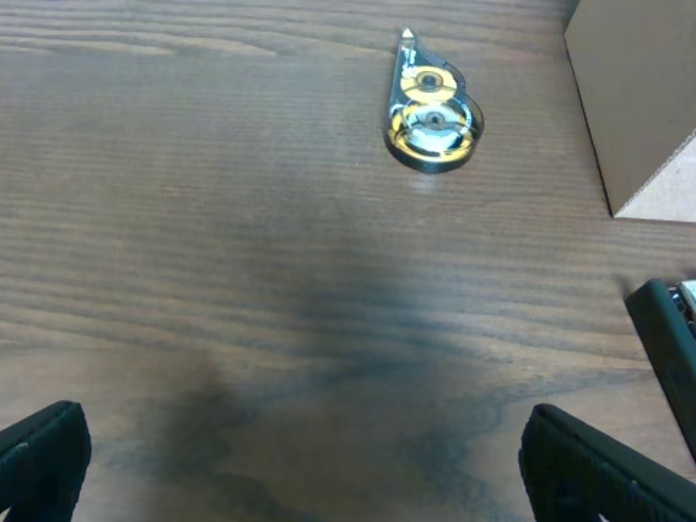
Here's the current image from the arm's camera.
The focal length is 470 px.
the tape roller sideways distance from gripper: Right by 6.5 cm
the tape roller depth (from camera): 22.8 cm
